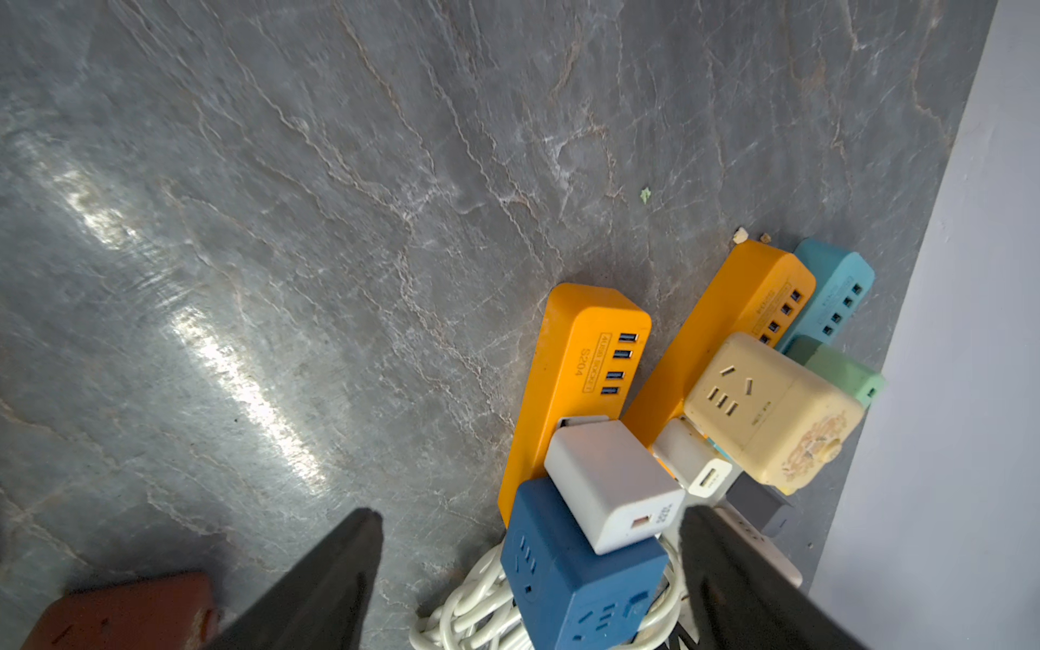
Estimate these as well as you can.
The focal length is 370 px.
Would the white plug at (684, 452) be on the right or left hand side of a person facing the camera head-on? left
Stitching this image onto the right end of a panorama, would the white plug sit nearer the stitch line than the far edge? no
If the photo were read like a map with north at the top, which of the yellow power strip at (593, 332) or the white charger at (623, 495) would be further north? the yellow power strip
